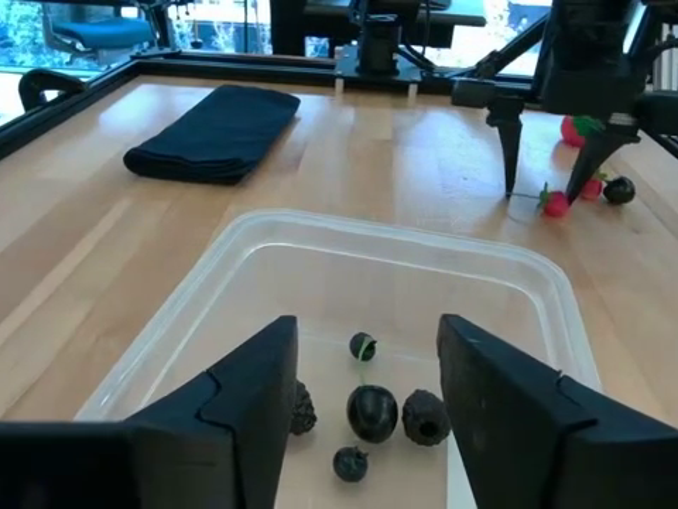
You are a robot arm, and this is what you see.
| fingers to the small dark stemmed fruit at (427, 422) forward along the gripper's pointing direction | 82 mm |
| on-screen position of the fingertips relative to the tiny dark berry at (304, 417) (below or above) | above |
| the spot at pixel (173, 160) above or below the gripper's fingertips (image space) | above |
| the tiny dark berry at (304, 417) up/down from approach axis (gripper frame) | 93 mm down |
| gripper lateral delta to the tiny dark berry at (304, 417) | 22 mm to the left |
